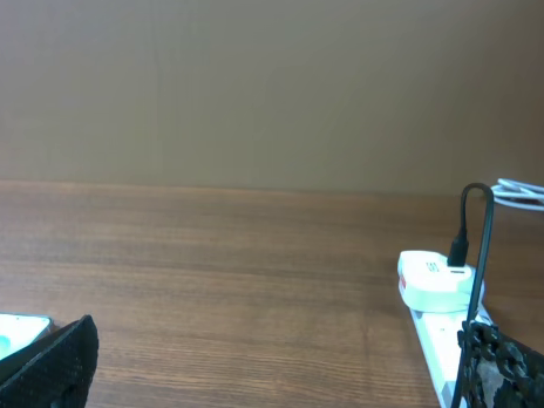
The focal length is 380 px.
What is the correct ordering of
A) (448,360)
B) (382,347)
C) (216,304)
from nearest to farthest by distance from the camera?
(448,360) → (382,347) → (216,304)

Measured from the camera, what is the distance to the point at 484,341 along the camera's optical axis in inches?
3.36

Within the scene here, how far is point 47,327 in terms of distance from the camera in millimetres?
347

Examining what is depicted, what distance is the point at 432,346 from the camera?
0.31 metres

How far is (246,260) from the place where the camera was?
0.46 metres

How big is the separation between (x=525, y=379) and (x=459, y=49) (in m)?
0.58

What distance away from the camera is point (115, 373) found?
1.025 ft

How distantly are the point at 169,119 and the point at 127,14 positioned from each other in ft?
0.52

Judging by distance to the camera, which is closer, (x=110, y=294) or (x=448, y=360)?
(x=448, y=360)

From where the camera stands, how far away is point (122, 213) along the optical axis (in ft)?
1.86

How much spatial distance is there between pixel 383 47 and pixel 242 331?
437mm

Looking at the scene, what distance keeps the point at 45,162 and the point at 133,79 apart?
228 mm

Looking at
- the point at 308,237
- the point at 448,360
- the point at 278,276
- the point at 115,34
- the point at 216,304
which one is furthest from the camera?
the point at 115,34

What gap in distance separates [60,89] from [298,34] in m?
0.39

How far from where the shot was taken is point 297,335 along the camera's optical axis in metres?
0.35

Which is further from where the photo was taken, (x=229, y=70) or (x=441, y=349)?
(x=229, y=70)

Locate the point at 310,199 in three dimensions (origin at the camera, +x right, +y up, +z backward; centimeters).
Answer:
(6.2, 0.7, -61.5)

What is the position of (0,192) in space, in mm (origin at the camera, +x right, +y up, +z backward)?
(-445, 18, -630)

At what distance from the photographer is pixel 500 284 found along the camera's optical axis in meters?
0.42

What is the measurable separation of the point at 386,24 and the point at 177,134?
35.9 centimetres

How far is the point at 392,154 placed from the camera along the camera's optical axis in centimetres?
61.3

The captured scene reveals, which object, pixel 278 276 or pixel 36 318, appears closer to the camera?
pixel 36 318

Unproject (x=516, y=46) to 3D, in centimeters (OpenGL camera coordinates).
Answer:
(35.1, 22.6, -52.9)
